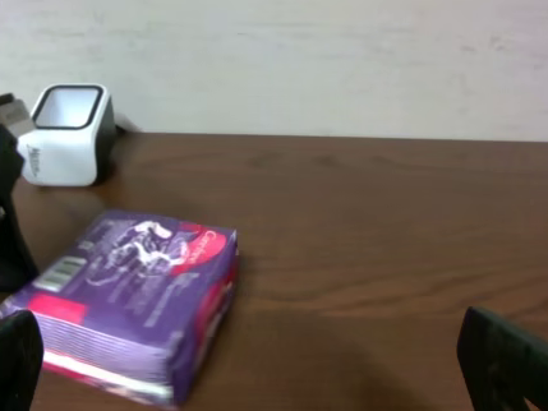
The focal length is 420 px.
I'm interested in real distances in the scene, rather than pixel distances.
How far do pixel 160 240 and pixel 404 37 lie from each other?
1.388 feet

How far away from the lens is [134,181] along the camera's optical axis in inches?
18.69

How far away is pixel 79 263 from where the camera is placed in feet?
0.854

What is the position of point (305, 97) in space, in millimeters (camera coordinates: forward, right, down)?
(571, 43, -148)

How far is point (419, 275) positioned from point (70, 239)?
31.6 cm

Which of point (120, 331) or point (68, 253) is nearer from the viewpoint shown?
point (120, 331)

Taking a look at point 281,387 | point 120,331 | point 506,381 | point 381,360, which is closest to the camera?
point 506,381

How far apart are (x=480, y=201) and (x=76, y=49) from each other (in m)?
0.528

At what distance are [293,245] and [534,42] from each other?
42.7cm

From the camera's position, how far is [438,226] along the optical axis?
1.393 ft

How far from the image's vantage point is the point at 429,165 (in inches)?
21.12

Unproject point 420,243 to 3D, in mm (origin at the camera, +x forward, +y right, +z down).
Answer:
(401, 137, 35)

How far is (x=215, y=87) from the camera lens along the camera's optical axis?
55.8 cm

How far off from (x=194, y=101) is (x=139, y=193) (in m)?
0.179

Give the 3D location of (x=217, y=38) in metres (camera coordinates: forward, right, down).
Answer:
(0.523, -0.073, -0.214)

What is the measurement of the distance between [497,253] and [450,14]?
1.012ft

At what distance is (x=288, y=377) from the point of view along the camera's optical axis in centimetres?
27.2

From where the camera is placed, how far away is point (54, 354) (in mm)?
225

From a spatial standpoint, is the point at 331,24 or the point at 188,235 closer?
the point at 188,235

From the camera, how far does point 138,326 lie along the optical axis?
0.730ft

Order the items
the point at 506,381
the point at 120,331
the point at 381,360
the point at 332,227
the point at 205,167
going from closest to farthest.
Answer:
the point at 506,381 < the point at 120,331 < the point at 381,360 < the point at 332,227 < the point at 205,167

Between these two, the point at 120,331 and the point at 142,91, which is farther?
the point at 142,91

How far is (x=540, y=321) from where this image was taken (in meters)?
0.323
